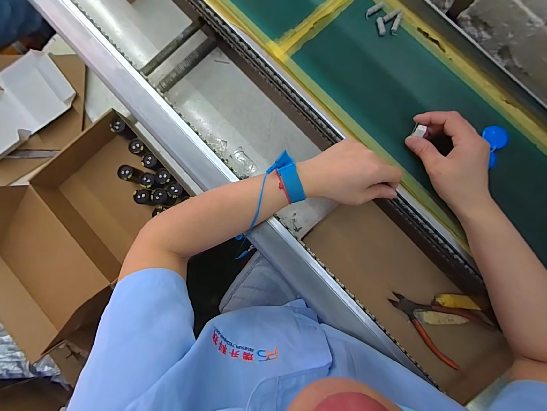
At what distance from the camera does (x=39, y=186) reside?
566mm

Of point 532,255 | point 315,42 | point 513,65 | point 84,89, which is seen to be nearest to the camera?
point 532,255

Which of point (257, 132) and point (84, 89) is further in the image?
point (84, 89)

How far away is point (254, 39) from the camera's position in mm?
365

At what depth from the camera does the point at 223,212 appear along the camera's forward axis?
0.299 m

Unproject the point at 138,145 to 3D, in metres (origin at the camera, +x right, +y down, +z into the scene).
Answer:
(-0.299, -0.133, 0.561)

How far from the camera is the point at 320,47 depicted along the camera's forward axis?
368 millimetres

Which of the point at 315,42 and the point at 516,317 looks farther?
the point at 315,42

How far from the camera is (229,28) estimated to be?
15.16 inches

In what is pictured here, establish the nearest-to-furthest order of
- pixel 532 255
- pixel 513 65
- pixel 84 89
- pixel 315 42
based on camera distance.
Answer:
1. pixel 532 255
2. pixel 315 42
3. pixel 513 65
4. pixel 84 89

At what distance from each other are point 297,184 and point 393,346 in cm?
24.8

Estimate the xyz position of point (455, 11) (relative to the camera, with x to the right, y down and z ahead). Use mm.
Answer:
(318, -337, 440)

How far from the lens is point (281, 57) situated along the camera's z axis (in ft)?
1.179

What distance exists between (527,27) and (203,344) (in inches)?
23.62

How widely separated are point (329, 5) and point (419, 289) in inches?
18.77

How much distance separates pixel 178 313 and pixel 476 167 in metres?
0.351

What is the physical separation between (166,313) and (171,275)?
4.6cm

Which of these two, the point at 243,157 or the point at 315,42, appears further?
the point at 243,157

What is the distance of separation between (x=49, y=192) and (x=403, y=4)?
0.781 m

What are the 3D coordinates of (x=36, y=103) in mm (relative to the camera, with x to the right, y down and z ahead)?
(-572, -246, 610)

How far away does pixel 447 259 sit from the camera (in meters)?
0.369

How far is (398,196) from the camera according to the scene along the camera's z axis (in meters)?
0.352

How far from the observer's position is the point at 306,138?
18.45 inches
